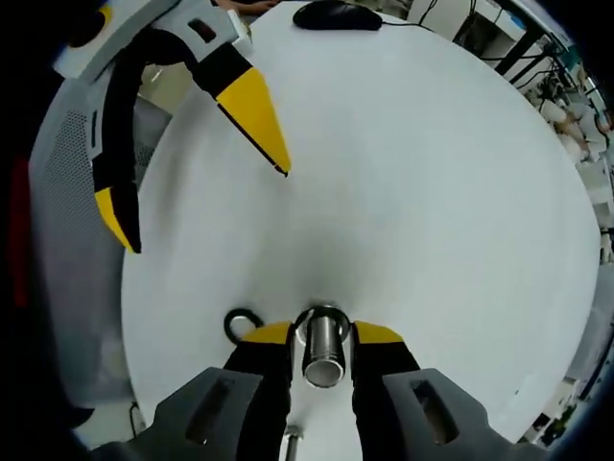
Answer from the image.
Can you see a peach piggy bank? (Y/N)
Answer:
N
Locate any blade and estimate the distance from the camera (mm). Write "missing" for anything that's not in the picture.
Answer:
missing
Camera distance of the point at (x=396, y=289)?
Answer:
Somewhere near 134 mm.
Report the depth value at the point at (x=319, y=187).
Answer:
139 mm, roughly.
